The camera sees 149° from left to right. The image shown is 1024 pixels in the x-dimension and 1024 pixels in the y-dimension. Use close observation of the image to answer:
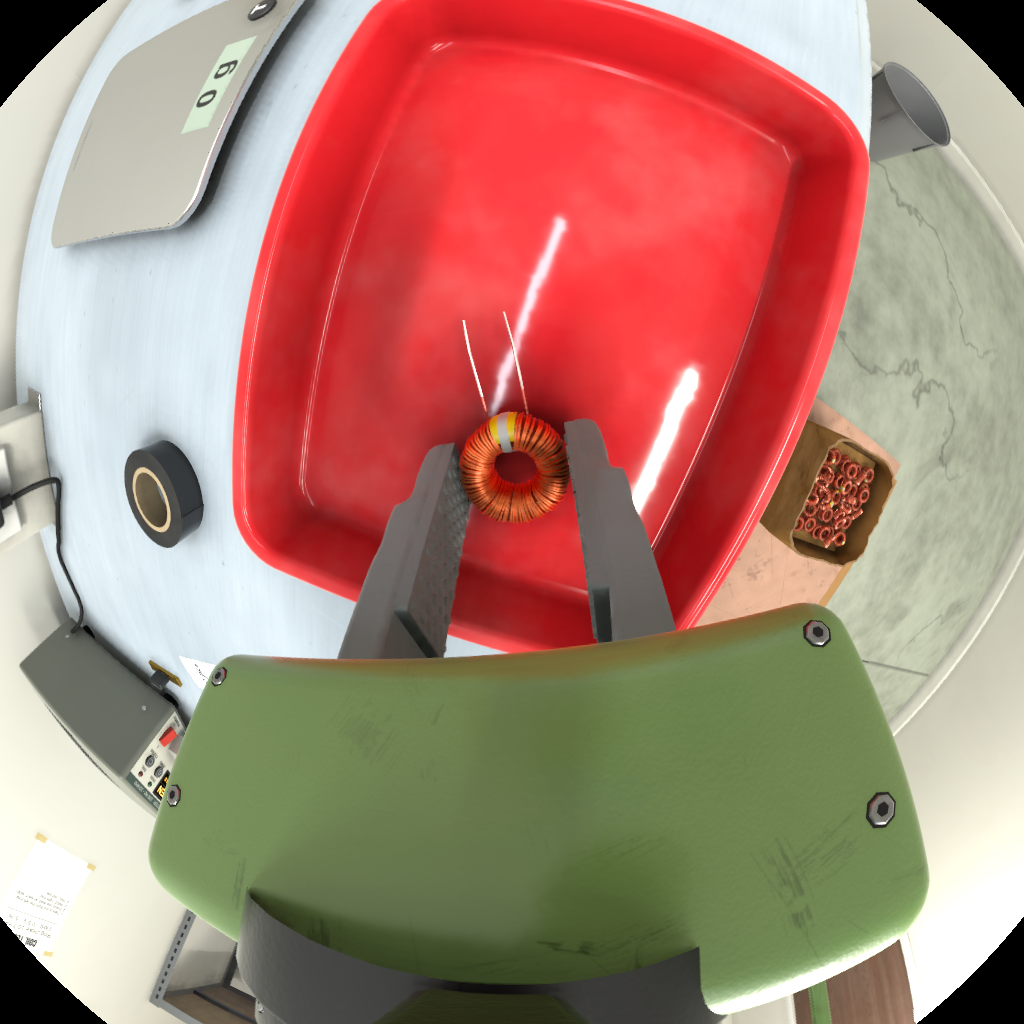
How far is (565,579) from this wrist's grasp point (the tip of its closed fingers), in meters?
0.067

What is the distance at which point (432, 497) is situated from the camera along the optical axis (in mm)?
106

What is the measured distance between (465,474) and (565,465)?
3.2 centimetres

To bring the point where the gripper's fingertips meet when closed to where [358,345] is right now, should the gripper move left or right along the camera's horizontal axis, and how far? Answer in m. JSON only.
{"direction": "left", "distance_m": 0.063}

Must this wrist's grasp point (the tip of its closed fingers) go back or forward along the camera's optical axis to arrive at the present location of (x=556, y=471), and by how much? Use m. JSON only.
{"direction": "back", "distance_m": 0.024}

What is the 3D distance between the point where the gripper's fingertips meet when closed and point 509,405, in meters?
0.015

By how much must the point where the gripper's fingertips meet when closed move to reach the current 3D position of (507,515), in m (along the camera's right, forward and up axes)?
(-0.003, -0.016, -0.027)

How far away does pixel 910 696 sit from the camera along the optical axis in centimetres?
117.2

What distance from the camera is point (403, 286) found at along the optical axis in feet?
0.421

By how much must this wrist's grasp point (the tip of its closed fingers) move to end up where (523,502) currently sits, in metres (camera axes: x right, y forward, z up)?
(0.002, -0.017, -0.023)

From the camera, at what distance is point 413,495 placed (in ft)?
0.357

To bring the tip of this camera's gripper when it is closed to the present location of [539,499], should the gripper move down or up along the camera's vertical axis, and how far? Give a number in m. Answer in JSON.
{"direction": "down", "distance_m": 0.022}

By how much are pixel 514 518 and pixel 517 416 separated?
0.033 metres

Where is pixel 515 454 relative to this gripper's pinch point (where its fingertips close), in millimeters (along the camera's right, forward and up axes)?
(0, 8, -3)

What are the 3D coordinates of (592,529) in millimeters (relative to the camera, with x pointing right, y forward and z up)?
(17, 82, -4)

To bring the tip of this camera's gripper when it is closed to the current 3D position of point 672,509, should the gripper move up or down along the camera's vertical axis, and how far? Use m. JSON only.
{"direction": "down", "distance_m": 0.025}

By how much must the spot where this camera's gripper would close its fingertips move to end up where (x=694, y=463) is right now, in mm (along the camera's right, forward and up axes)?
(72, 2, -6)

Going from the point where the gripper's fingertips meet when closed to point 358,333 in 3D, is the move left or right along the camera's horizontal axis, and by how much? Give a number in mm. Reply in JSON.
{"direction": "left", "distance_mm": 62}

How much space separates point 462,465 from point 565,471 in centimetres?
3.3

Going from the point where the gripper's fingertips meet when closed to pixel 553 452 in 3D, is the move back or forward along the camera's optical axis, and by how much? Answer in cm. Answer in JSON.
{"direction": "back", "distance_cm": 2.6}
